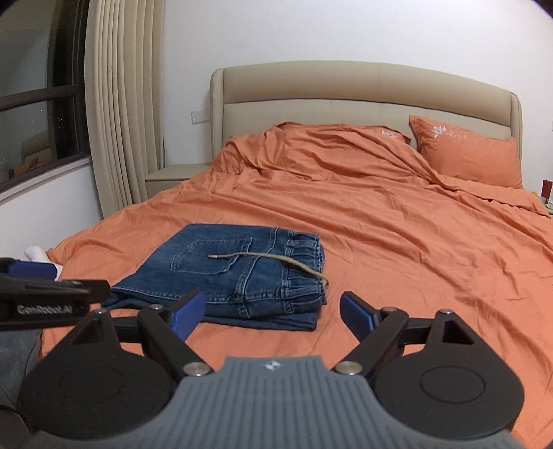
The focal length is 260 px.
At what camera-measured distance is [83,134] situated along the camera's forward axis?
3.506ft

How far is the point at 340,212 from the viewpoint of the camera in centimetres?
68.4

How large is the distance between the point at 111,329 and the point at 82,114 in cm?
156.7

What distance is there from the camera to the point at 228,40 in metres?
1.25

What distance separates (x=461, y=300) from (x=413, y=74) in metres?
1.24

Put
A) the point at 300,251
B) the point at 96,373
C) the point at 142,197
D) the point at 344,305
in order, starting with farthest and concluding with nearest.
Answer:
1. the point at 142,197
2. the point at 300,251
3. the point at 344,305
4. the point at 96,373

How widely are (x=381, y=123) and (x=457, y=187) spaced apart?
539mm

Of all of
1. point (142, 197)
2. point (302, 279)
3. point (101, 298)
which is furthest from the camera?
point (142, 197)

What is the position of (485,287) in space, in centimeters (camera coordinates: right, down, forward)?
(40.2, 10.6, 36.5)

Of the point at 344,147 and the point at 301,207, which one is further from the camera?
the point at 344,147

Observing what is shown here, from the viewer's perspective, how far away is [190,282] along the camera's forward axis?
37.3 centimetres

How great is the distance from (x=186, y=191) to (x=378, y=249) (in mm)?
612

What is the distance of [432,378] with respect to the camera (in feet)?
0.15

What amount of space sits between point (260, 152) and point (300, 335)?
913 mm

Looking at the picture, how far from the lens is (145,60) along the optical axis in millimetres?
1221

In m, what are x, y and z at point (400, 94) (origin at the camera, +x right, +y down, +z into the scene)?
(0.656, -0.729, 1.106)

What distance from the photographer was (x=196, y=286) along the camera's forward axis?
0.37m

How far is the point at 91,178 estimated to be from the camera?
1.14 meters

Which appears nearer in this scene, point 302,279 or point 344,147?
point 302,279

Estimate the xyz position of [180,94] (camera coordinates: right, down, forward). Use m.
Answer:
(-0.649, -0.934, 1.479)

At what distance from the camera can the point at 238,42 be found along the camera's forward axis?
1245 millimetres

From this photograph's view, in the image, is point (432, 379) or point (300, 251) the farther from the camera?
point (300, 251)

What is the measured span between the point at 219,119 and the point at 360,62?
34.06 inches
